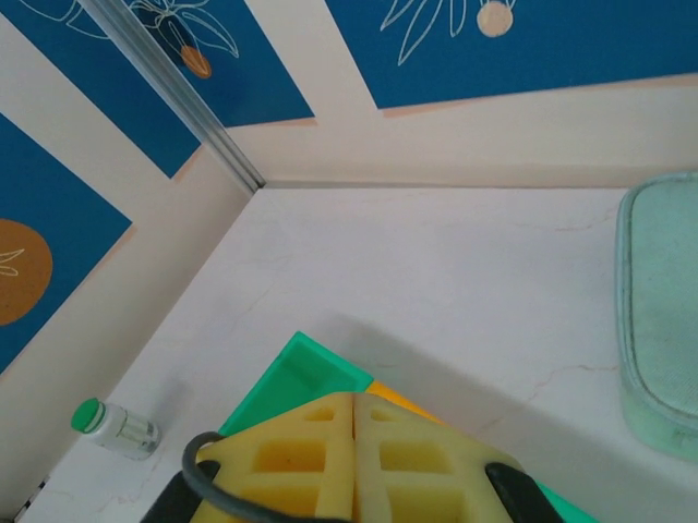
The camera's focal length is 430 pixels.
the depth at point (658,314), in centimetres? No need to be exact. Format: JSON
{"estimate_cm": 31}
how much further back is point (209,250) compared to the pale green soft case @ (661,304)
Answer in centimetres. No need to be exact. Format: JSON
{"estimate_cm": 58}
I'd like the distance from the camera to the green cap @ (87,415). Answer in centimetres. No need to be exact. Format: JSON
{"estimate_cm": 52}
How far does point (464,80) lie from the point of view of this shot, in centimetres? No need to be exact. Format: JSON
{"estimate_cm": 50}
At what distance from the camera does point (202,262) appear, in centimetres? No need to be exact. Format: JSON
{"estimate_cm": 89}
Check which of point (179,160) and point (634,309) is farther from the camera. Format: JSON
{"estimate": "point (179,160)"}
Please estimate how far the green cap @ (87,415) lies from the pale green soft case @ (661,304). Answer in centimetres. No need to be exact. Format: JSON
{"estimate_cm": 61}
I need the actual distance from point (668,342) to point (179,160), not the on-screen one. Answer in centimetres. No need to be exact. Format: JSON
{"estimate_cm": 80}
